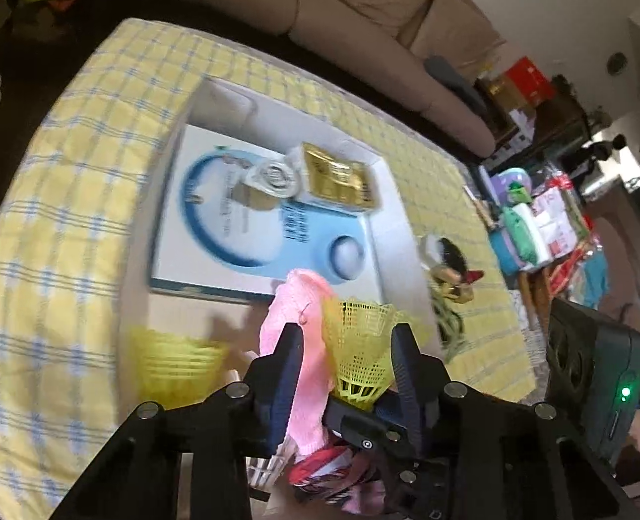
[request] Find out if pixel <362, 178> is farther than 50 cm from the camera
Format: JSON
[reply] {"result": false}
[request] Tell me how far into the scene pixel <118, 157> sits, measured from the camera. Measure in centimetres. Format: JSON
[reply] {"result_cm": 20.3}
[request] Find the real distance, not the image one, between pixel <362, 178> and pixel <118, 157>. Measure in centimetres. Format: JSON
[reply] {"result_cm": 21.8}
[request] Estimate the camera's range to pixel <166, 299>. Measure in centimetres. Format: JSON
[reply] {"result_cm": 18.5}
[request] Based on this photo, what's the distance between pixel <301, 54> and pixel <485, 191> in centimetres? Format: JSON
[reply] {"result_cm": 70.2}
[request] What's the depth of pixel <368, 138> in this frame in centimetres? Format: JSON
[reply] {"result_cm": 46.6}
[request] is pixel <485, 191> closer than 200 cm to the camera
Format: JSON
[reply] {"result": true}
